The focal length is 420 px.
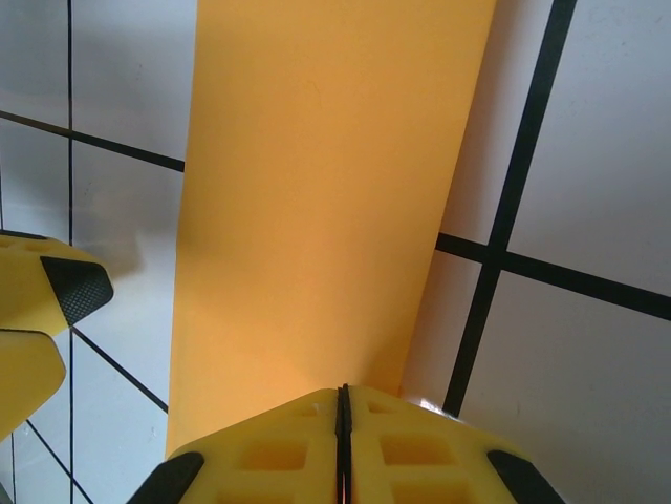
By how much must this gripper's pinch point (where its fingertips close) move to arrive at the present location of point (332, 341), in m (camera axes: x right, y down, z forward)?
(-0.003, -0.011, 0.019)

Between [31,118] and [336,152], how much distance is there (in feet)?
0.664

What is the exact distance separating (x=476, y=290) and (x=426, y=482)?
0.044m

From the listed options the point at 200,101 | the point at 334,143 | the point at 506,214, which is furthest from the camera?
the point at 200,101

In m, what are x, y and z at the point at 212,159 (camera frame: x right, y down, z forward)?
(-0.040, -0.031, 0.134)

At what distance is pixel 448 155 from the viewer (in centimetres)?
8.9

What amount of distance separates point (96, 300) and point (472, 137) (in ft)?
0.487

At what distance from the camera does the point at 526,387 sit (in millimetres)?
85

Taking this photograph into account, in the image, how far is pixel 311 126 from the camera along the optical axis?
10.8cm

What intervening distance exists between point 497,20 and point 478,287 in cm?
5.3

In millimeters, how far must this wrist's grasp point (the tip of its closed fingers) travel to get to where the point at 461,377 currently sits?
28

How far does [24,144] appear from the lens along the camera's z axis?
8.97 inches

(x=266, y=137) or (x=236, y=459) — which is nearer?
(x=236, y=459)

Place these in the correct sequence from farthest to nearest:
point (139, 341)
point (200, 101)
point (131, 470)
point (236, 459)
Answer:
point (131, 470) > point (139, 341) > point (200, 101) > point (236, 459)

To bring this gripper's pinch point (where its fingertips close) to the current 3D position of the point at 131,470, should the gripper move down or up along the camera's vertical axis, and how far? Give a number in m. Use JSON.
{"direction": "down", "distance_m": 0.069}

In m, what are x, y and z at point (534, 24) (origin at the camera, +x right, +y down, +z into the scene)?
(0.037, -0.043, 0.076)

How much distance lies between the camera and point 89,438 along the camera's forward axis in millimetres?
223

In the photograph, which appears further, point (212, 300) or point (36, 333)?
point (212, 300)

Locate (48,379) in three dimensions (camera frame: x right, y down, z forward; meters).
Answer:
(-0.074, 0.032, 0.106)

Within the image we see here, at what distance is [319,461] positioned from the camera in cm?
6.2

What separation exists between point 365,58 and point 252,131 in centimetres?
4.1

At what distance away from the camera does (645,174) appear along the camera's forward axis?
0.069m

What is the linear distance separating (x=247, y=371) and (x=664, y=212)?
0.380 ft

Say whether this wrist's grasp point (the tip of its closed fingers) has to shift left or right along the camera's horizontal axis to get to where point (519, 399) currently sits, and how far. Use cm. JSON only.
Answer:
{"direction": "right", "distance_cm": 3.7}

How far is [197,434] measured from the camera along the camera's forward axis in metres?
0.157

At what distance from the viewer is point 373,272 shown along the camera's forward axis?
4.03 inches

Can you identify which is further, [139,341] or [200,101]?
[139,341]
